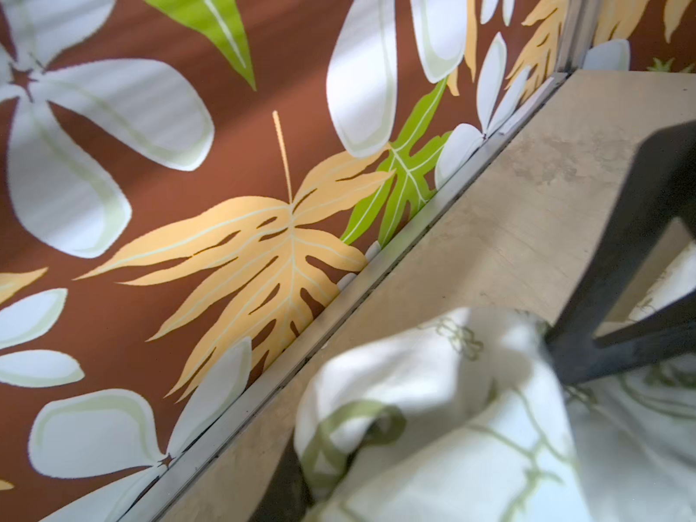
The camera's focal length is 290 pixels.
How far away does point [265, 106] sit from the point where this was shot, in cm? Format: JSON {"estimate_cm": 18.5}
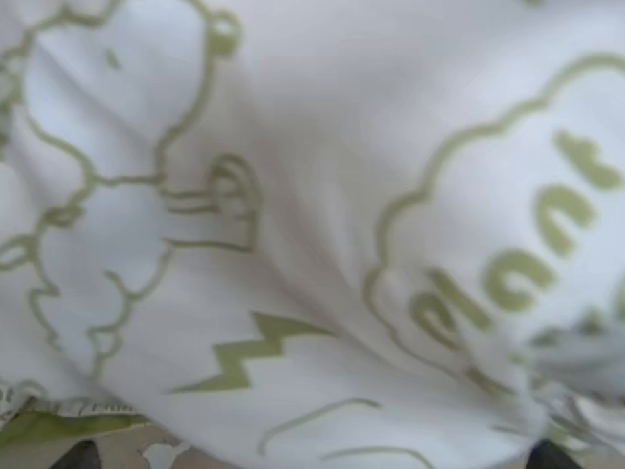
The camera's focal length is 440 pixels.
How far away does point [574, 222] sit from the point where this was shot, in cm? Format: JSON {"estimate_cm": 4.7}
